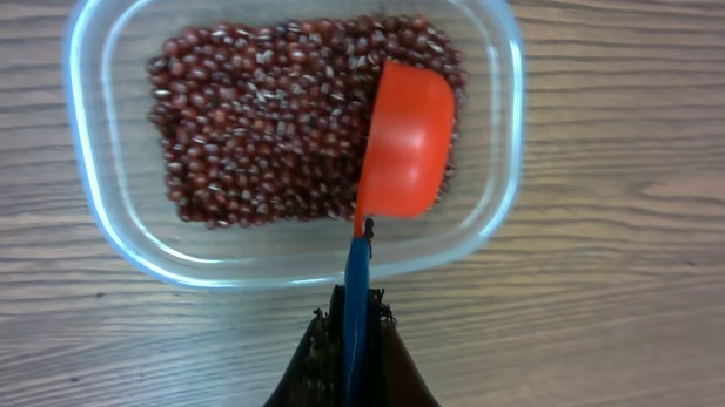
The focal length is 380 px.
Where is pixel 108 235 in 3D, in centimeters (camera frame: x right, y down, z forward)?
(-13.2, 1.6, 19.8)

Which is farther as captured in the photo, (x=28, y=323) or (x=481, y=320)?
(x=481, y=320)

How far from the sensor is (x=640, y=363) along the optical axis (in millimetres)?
284

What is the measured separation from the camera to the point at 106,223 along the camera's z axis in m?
0.196

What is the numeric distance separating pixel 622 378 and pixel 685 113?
195mm

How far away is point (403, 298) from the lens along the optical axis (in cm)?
23.6

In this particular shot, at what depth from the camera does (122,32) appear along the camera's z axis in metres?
0.181

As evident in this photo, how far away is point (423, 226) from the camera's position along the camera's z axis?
0.230 metres

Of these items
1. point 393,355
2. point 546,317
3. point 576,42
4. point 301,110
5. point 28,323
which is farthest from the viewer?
point 546,317

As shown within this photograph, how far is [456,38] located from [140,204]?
0.192 metres

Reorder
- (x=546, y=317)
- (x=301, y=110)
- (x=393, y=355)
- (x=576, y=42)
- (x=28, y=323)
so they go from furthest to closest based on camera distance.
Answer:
(x=546, y=317)
(x=576, y=42)
(x=28, y=323)
(x=301, y=110)
(x=393, y=355)

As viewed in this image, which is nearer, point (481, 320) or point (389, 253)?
point (389, 253)

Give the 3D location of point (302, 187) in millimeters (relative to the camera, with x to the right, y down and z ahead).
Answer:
(-29, -8, 185)

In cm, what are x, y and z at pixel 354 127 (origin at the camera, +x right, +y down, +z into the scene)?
(-0.4, -3.6, 17.9)

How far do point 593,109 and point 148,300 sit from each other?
28.6 cm

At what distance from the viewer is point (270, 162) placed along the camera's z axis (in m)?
0.177

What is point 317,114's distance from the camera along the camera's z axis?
0.575 feet

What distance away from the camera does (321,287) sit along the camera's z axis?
0.225 meters

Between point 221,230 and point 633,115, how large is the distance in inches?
10.39

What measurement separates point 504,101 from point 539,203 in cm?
6.9

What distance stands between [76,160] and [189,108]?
7.7 cm

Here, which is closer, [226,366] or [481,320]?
[226,366]

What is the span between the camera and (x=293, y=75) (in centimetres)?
16.8
